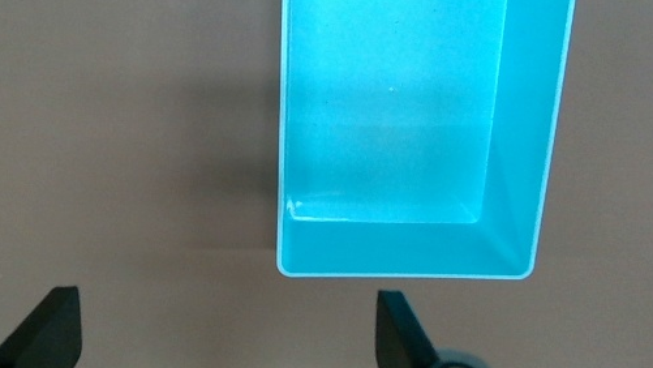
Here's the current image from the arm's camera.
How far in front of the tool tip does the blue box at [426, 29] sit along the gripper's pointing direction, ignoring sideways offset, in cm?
36.4 cm

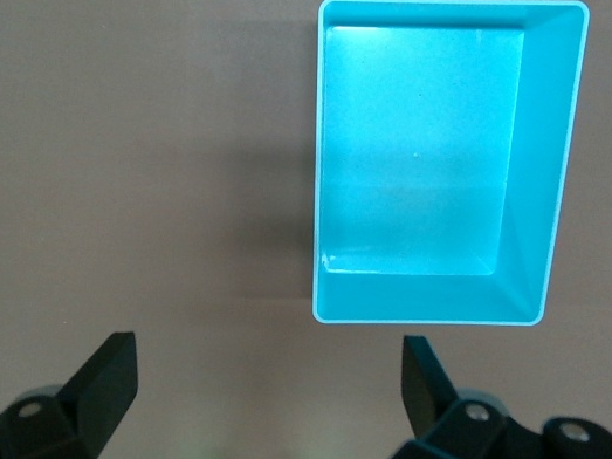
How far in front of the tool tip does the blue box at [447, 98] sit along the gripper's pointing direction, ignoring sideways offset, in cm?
36.3 cm

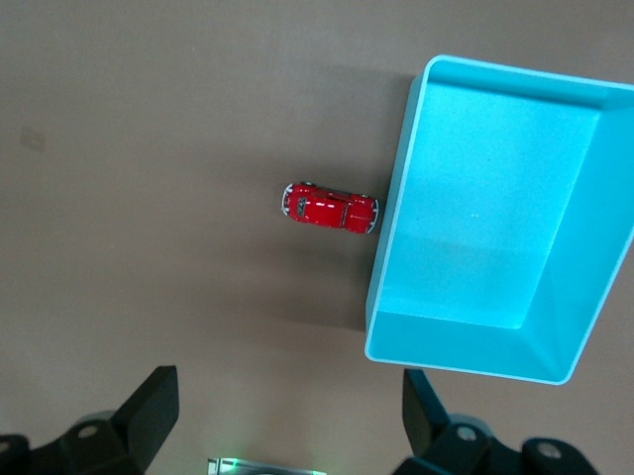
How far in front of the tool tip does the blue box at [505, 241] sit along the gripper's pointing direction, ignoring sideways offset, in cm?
32.5 cm

